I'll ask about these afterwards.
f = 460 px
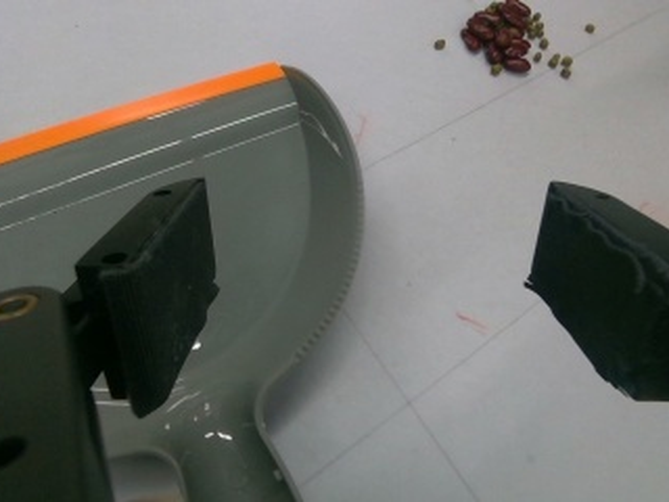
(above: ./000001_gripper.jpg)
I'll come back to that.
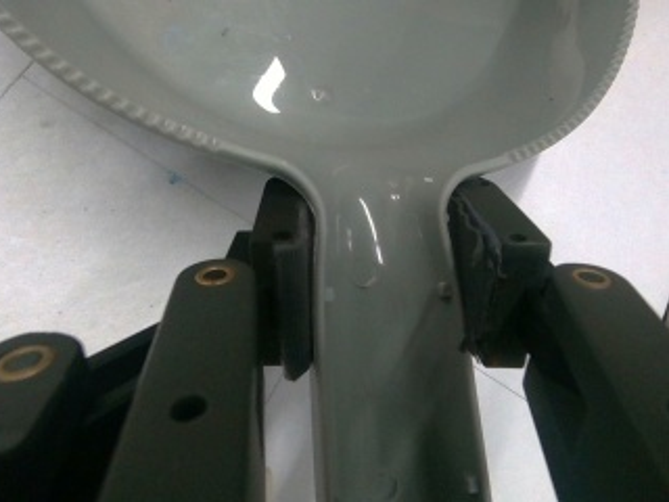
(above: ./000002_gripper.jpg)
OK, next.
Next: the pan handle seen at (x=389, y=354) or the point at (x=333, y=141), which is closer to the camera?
The pan handle seen at (x=389, y=354)
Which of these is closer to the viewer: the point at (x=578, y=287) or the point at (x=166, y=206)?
The point at (x=578, y=287)
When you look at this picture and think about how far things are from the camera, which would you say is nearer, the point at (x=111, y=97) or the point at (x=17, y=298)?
The point at (x=111, y=97)
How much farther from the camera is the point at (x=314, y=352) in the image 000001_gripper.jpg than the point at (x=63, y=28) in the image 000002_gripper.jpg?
78 millimeters
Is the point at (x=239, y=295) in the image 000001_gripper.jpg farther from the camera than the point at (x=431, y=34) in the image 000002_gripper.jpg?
Yes
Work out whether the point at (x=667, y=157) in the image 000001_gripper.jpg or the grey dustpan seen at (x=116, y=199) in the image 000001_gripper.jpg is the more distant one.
The point at (x=667, y=157) in the image 000001_gripper.jpg
